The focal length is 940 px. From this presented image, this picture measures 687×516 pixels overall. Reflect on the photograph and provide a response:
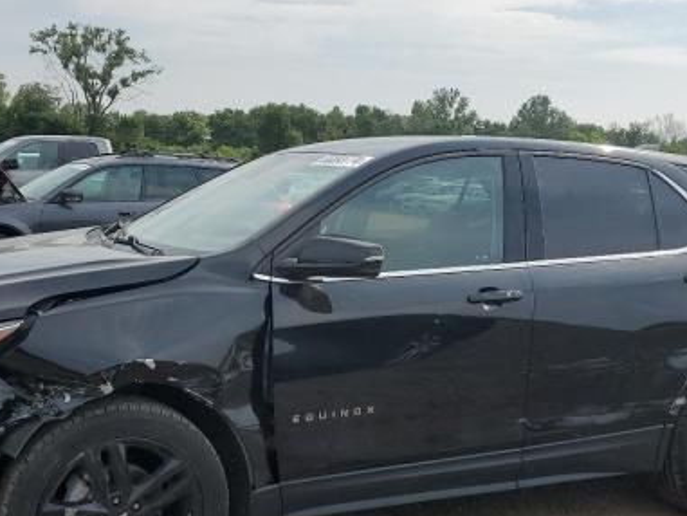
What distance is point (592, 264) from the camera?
13.6ft

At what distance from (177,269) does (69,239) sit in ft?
3.63

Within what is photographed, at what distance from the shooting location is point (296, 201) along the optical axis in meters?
3.78

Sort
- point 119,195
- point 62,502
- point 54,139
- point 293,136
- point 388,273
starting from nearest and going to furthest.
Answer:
point 62,502 < point 388,273 < point 119,195 < point 54,139 < point 293,136

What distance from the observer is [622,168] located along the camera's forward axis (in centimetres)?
445

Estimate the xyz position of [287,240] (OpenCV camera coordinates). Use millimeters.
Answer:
(-214, -65, 3582)

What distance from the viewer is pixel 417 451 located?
3.73 meters

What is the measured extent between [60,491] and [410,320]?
144 cm

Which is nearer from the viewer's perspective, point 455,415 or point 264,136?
point 455,415

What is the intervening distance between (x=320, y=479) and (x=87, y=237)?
1.66 metres

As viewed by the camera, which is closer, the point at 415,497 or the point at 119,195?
the point at 415,497

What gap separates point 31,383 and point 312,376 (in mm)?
1010

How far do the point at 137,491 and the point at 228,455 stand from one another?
0.38 m

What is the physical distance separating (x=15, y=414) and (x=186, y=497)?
673 mm

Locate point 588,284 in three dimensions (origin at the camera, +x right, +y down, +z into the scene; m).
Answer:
(1.06, 0.11, 4.07)

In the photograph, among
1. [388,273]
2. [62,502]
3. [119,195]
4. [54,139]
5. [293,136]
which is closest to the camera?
[62,502]

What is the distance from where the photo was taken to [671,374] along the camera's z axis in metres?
4.26

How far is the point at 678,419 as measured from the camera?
4.34 m

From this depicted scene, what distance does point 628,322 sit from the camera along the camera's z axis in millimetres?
4122

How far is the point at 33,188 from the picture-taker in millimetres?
10563

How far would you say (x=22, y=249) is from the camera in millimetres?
3977

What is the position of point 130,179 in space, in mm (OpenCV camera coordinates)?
(-2462, -906, 10817)

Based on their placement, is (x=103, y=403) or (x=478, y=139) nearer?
(x=103, y=403)
